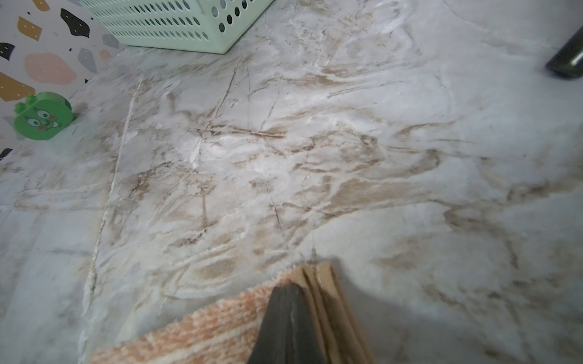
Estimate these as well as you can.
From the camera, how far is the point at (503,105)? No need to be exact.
Roughly 5 in.
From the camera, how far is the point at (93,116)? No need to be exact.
Roughly 11 in.
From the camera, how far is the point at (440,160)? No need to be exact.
Roughly 4 in.
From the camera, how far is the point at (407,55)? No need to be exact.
Roughly 6 in.
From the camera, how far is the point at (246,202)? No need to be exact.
Roughly 5 in.
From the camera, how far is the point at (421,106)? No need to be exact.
Roughly 5 in.
